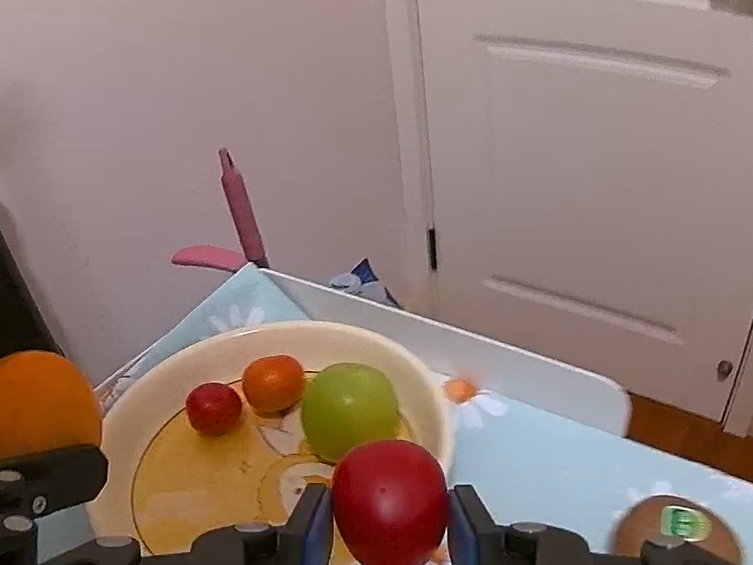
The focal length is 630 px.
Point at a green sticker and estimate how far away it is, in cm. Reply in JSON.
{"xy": [698, 526], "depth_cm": 24.9}
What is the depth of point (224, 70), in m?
0.909
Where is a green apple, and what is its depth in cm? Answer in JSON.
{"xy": [350, 404], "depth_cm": 32.0}
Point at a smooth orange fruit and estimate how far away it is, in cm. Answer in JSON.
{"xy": [26, 404], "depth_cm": 16.9}
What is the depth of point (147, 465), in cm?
34.8
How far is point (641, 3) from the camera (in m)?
0.895
